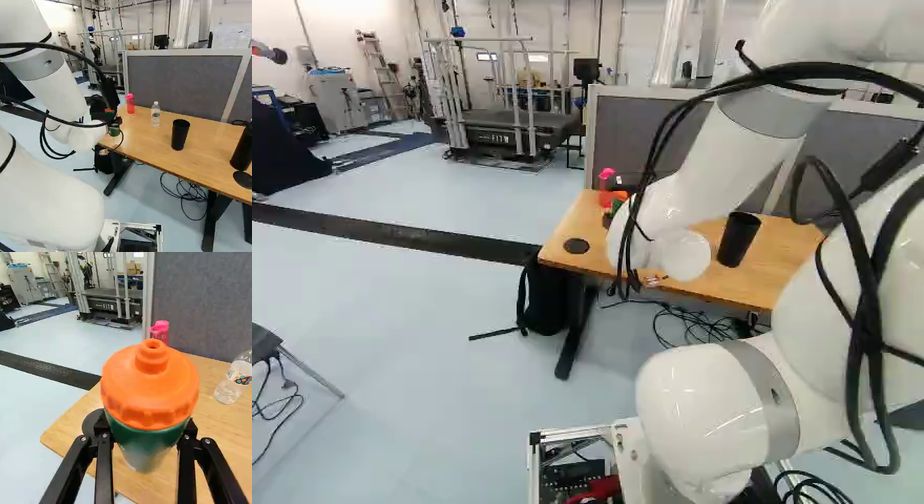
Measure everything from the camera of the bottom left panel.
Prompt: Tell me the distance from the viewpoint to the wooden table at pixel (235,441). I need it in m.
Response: About 0.267 m from the camera.

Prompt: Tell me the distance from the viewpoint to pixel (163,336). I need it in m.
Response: About 0.454 m from the camera.

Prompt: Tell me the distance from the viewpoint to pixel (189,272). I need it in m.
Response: About 0.461 m from the camera.

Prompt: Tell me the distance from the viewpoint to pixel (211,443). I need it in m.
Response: About 0.103 m from the camera.

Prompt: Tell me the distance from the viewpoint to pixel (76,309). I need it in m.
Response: About 4.474 m from the camera.

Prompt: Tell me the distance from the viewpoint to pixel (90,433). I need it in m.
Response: About 0.331 m from the camera.

